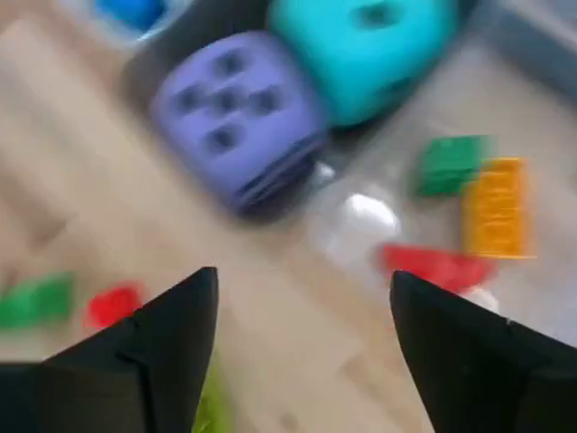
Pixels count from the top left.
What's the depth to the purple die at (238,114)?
221 mm.
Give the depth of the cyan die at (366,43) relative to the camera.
218 mm.
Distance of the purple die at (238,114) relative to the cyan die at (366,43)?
81 mm.
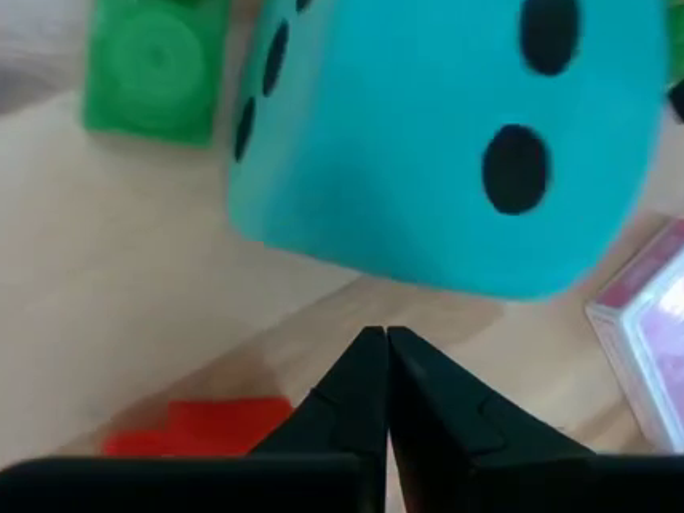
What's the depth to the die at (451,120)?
84 mm.
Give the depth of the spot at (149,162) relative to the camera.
143 mm.
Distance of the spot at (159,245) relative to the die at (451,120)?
97 mm.
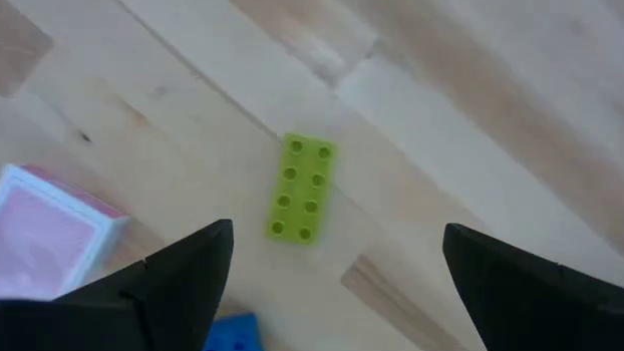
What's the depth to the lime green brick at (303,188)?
198 mm.
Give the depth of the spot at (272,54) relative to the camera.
200 mm.
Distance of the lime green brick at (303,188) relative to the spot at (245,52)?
90 mm.
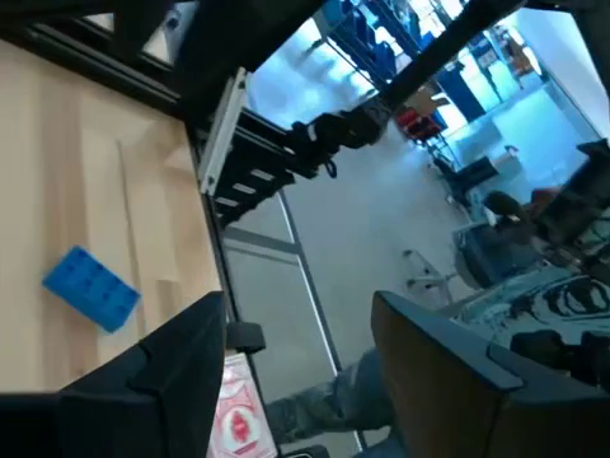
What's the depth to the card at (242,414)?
341 mm.
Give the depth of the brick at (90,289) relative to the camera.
286 mm.
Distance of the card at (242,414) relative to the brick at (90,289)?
162 mm.
